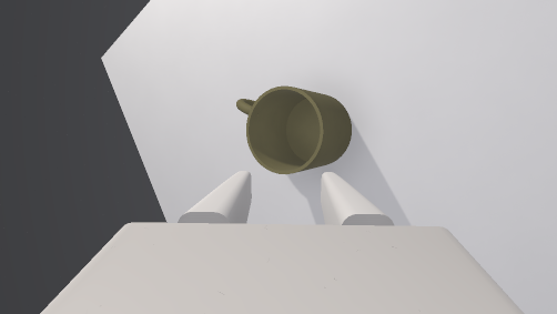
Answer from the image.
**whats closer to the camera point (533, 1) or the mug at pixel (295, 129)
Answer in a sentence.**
Of point (533, 1) and the mug at pixel (295, 129), the one in front from the camera's view is point (533, 1).

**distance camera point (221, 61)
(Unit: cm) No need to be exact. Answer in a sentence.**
The estimated depth of point (221, 61) from the camera is 43 cm.

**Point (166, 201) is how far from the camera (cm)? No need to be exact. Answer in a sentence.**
Seen from the camera, point (166, 201) lies at a depth of 50 cm.

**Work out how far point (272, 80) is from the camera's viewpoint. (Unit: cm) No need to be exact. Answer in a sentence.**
Point (272, 80) lies at roughly 39 cm from the camera.

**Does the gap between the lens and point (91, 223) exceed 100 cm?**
Yep.

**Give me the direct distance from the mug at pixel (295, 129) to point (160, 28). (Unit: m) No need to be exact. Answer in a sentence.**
As the crow flies, the mug at pixel (295, 129) to point (160, 28) is 0.27 m.

